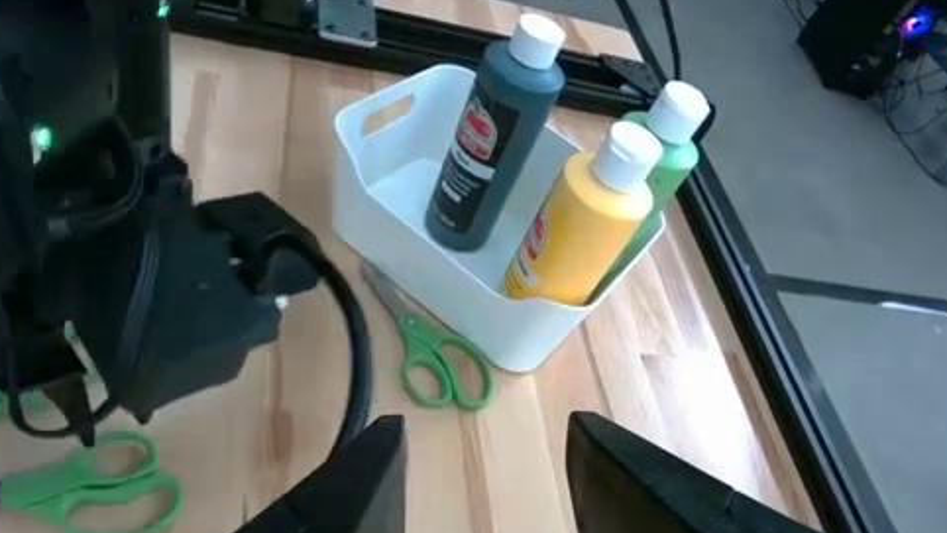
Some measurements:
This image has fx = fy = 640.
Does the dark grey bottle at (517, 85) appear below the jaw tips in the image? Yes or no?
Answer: No.
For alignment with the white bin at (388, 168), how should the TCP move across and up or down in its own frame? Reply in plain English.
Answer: Go 0.049 metres to the left and 0.010 metres up.
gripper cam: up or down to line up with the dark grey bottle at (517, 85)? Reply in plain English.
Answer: Up.
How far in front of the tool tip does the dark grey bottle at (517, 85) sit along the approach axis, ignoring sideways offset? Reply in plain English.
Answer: Around 0.289 metres forward.
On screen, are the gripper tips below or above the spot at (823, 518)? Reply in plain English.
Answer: In the image, the gripper tips are above the spot at (823, 518).
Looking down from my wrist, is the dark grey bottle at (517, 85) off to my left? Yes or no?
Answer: no
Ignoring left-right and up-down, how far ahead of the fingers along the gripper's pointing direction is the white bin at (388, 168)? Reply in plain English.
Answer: 0.394 metres or so.
